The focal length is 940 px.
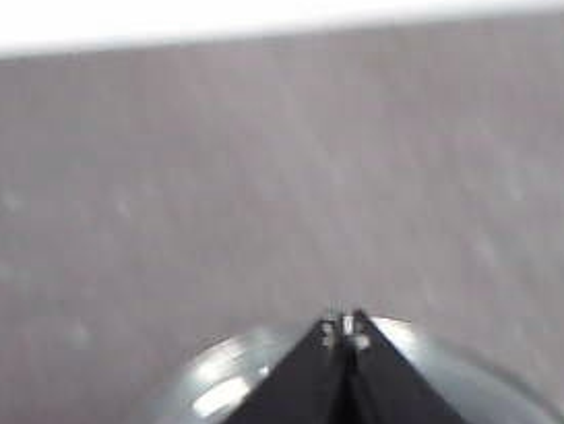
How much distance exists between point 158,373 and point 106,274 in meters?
0.091

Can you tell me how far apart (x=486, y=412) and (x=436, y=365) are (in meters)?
0.036

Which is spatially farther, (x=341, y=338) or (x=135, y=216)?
(x=135, y=216)

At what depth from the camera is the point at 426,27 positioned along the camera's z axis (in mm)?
928

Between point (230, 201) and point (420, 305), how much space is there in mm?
167

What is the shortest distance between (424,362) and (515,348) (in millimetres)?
221

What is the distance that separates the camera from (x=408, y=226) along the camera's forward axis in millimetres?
723

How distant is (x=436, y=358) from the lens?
45.0 centimetres

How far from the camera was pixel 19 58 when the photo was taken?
0.827 metres

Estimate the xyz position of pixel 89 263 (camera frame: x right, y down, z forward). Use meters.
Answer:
(-0.133, 0.035, 0.668)

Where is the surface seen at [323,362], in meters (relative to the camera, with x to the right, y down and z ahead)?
(0.005, 0.019, 0.118)

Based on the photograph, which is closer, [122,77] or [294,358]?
[294,358]

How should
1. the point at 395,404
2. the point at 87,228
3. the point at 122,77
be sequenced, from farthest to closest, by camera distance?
the point at 122,77 > the point at 87,228 > the point at 395,404

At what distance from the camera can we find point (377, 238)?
2.327 feet

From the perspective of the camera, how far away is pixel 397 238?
0.711m

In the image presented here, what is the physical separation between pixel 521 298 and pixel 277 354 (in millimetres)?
273

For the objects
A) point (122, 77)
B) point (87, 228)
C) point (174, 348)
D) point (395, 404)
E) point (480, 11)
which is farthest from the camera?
point (480, 11)

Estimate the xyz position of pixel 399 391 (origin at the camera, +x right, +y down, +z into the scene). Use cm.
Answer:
(1.3, 2.0, 10.7)

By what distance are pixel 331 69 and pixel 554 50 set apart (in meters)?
0.238

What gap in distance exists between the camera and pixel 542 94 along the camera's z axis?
2.840 ft

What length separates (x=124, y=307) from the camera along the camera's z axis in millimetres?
644

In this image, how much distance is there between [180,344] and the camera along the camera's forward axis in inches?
24.68

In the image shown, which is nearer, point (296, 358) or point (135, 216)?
point (296, 358)
